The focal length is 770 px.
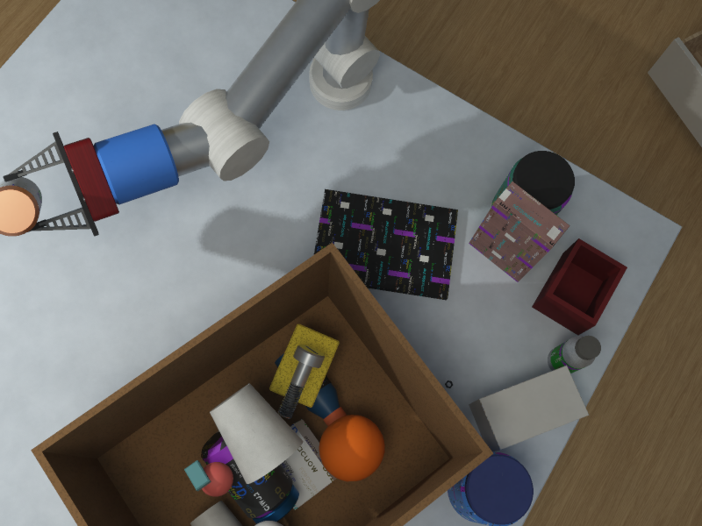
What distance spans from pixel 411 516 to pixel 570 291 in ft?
1.512

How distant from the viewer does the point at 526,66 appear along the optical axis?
196.4cm

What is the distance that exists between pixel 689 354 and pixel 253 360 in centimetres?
115.6

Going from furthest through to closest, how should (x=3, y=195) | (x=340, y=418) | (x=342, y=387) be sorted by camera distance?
1. (x=342, y=387)
2. (x=340, y=418)
3. (x=3, y=195)

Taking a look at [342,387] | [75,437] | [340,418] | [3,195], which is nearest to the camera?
[3,195]

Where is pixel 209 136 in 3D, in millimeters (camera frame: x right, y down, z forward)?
(-163, -146, 882)

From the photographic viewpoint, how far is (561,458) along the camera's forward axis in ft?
5.547

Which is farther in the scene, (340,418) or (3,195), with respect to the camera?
(340,418)

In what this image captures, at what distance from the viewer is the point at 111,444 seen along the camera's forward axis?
1.006 metres

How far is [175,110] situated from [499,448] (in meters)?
0.690

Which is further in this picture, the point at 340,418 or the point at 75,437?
the point at 340,418

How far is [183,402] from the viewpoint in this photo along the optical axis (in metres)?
1.053

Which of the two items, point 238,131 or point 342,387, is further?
point 342,387

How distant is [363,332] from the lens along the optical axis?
3.388ft

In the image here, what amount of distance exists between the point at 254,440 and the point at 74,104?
0.626 metres

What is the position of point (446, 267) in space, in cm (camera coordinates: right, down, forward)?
(13.9, 0.7, 111.5)

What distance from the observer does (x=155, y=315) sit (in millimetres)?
1089

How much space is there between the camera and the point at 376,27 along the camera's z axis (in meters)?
1.976

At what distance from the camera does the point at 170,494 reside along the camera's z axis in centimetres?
101.9

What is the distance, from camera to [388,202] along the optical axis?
44.86 inches

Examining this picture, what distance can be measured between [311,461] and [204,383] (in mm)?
192

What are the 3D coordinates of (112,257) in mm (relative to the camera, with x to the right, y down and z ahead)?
(-345, -8, 1110)

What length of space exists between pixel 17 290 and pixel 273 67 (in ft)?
1.659
